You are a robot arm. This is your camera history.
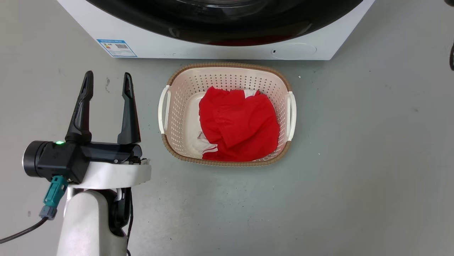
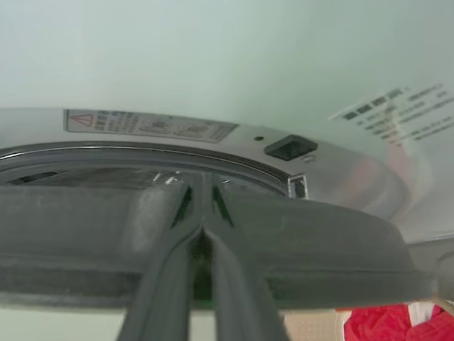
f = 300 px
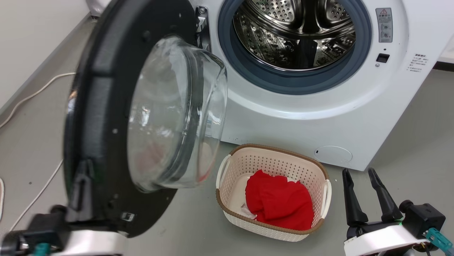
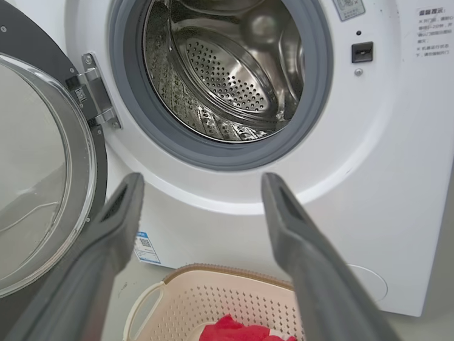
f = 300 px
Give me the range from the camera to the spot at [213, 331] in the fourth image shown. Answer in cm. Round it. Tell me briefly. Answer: Looks like 55 centimeters.
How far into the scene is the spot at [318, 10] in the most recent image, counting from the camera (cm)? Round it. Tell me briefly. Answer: The spot at [318, 10] in the most recent image sits about 35 centimeters away.
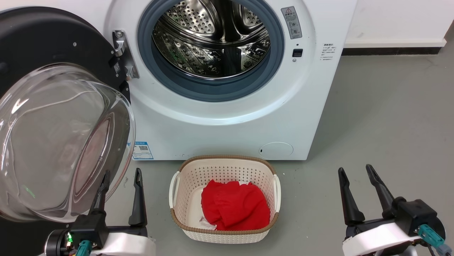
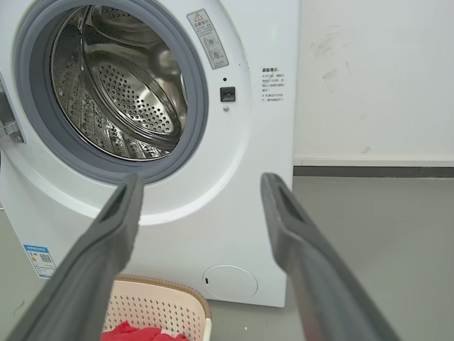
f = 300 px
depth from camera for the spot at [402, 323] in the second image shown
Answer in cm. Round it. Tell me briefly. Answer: It's 49 centimeters away.
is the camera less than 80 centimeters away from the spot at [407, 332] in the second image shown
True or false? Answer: true
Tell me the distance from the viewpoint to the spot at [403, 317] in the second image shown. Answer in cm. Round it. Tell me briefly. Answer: The spot at [403, 317] in the second image shown sits about 50 centimeters away.
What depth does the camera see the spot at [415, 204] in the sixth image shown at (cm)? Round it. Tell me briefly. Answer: Estimated at 99 centimeters.
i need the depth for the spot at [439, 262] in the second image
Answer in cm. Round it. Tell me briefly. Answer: Roughly 49 centimeters from the viewpoint.
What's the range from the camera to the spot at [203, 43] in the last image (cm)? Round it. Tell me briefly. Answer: Around 43 centimeters.
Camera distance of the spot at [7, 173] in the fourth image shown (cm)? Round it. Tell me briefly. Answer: 42 centimeters.
